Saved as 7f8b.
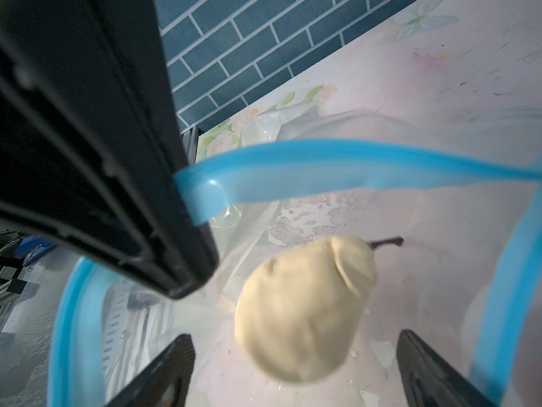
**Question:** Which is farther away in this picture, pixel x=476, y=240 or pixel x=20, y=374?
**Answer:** It's pixel x=20, y=374.

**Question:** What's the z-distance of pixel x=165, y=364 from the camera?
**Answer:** About 77mm.

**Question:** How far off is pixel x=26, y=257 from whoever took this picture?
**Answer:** Roughly 671mm.

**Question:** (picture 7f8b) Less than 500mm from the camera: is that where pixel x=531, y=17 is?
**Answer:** Yep

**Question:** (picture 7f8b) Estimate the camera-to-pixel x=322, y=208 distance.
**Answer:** I'd say 284mm.

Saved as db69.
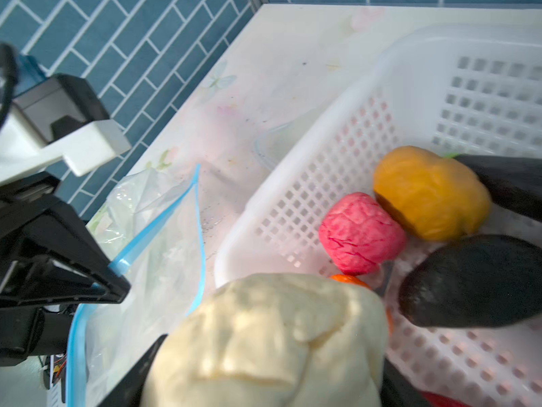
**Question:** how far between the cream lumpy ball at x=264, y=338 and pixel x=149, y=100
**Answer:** Around 662mm.

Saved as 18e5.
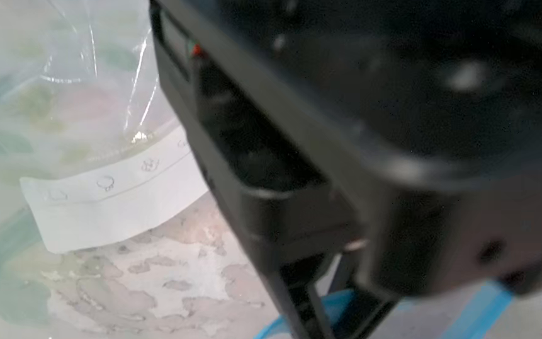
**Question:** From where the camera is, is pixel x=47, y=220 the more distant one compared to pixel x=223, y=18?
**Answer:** Yep

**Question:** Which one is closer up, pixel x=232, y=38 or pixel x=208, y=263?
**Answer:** Pixel x=232, y=38 is nearer.

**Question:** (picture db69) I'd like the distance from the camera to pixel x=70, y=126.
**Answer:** That's 116mm.

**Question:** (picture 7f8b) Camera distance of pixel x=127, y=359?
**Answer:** 319mm or so.

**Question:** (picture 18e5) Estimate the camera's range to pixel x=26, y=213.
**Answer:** Depth: 220mm.

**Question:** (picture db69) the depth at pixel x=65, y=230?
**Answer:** The camera is 147mm from pixel x=65, y=230.

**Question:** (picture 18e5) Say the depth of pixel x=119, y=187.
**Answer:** Close to 245mm.

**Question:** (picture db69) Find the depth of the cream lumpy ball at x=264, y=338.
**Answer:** About 61mm.

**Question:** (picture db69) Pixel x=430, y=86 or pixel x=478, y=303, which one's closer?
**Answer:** Pixel x=478, y=303 is the nearer one.

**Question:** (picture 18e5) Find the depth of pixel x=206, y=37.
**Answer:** Approximately 71mm.

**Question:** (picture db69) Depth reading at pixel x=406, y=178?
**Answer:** Somewhere near 195mm.

